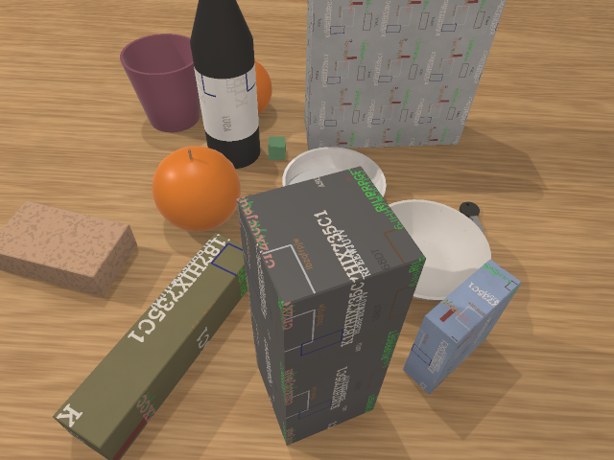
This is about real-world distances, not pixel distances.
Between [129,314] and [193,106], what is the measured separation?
268 millimetres

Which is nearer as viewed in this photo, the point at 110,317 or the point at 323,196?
the point at 323,196

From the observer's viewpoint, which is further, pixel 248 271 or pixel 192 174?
pixel 192 174

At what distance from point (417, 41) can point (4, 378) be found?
47.3 centimetres

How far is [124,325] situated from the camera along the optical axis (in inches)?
16.36

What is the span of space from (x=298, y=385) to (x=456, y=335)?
0.11m

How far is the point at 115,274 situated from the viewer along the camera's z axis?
44.4 centimetres

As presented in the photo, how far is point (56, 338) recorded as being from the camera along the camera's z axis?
406mm

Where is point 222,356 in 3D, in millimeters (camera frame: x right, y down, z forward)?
(-70, 104, 399)

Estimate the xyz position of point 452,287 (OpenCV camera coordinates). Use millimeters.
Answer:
(132, 52, 439)

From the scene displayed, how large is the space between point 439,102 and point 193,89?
0.28 meters

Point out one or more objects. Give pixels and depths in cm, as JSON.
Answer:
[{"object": "key", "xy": [471, 213], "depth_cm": 50.6}]

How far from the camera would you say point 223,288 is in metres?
0.40

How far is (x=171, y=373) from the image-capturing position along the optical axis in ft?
1.20

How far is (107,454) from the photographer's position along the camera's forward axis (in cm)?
32.6

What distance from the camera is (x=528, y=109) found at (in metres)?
0.64

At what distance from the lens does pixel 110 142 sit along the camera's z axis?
572mm

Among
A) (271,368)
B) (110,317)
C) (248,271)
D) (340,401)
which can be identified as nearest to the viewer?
(248,271)
